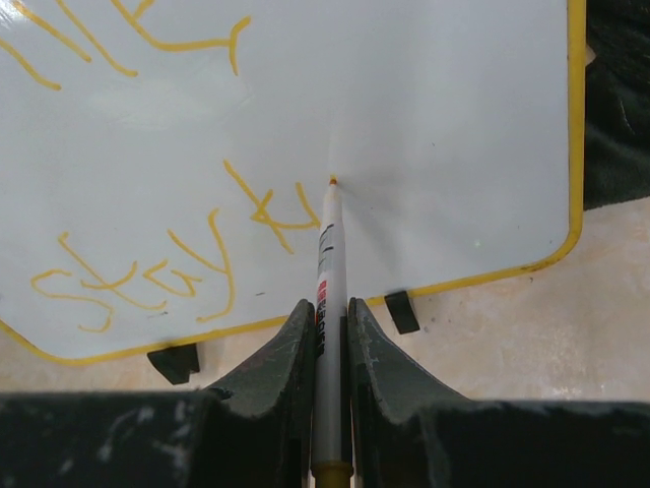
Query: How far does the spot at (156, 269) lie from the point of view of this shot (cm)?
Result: 25.0 centimetres from the camera.
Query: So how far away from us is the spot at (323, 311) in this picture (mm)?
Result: The camera is 128 millimetres from the spot at (323, 311).
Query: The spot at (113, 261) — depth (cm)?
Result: The camera is 24.7 centimetres from the spot at (113, 261).
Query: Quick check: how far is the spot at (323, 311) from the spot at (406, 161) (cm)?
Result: Straight line: 10.6 centimetres.
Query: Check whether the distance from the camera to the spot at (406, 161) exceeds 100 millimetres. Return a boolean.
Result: true
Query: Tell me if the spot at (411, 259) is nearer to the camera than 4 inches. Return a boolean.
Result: false
